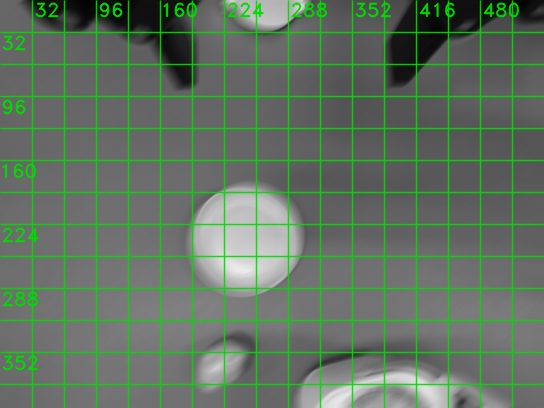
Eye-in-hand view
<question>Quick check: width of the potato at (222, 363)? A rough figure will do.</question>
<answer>0.09 m</answer>
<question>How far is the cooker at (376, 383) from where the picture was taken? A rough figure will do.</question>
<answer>0.43 m</answer>
